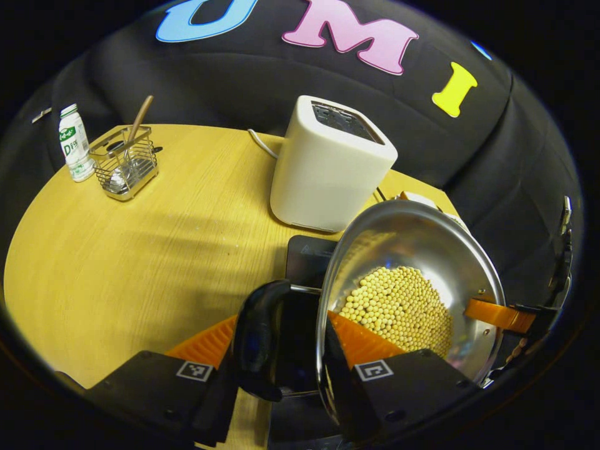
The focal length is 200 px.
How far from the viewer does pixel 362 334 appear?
0.328 ft

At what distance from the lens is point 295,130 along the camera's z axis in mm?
194

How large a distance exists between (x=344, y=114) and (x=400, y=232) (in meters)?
0.243

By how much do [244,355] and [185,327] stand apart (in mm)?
134

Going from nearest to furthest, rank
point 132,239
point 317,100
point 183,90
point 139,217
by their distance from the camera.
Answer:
point 132,239 < point 139,217 < point 317,100 < point 183,90

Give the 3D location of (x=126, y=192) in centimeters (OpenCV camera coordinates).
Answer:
(-26.4, -5.9, 21.7)

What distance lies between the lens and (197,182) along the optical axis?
29.9 cm

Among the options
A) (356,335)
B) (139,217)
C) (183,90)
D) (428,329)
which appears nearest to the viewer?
(356,335)

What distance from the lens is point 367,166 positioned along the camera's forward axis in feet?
0.656

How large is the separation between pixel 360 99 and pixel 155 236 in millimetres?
622

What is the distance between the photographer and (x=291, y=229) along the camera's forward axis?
294mm

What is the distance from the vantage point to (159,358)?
0.172ft

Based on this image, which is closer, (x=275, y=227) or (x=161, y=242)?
(x=161, y=242)

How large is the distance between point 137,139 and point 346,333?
1.164ft

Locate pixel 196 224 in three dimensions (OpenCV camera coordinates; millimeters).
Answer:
(-142, -2, 250)

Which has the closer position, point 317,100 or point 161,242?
point 161,242

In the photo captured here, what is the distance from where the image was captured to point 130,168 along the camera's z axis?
0.687ft

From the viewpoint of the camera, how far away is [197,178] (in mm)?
305

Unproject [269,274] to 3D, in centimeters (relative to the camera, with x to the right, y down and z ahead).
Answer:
(-3.8, 6.9, 23.7)

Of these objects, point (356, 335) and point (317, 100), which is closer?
point (356, 335)

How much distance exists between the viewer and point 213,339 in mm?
88

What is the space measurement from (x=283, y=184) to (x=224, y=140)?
28.3cm

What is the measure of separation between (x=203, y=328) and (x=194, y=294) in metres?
0.045
